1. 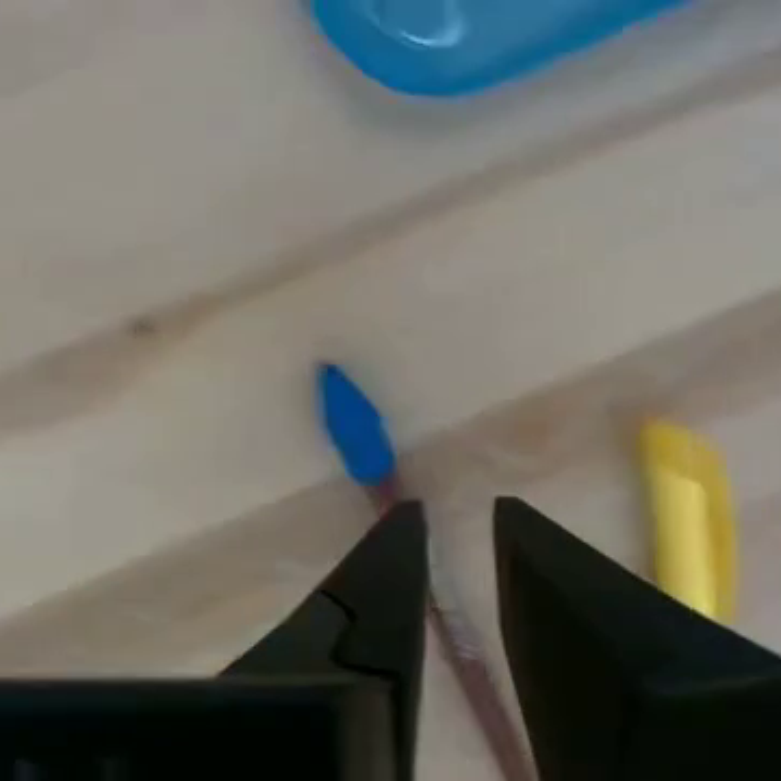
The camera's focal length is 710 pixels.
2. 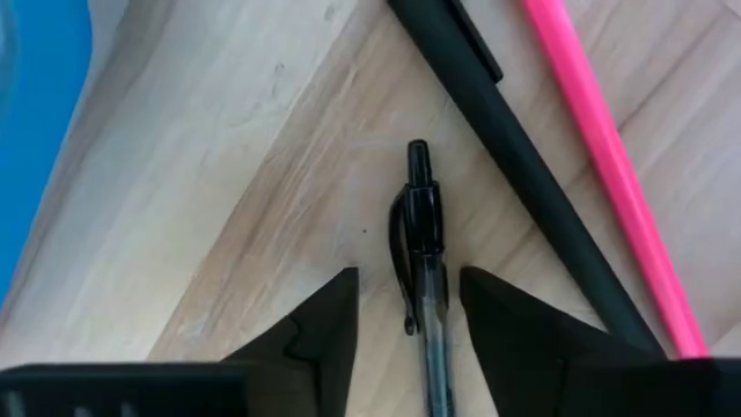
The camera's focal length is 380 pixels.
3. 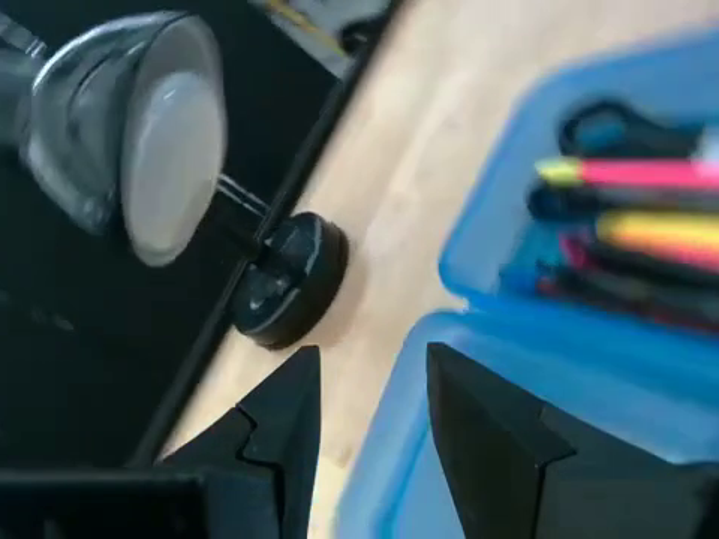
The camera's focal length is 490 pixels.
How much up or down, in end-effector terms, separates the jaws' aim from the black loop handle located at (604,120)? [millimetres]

up: 46 millimeters

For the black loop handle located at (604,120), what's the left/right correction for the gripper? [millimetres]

right: 134 millimeters

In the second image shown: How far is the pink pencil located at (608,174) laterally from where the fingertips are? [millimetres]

right: 40 millimeters

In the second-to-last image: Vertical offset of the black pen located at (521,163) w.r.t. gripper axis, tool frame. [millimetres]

up: 38 millimeters

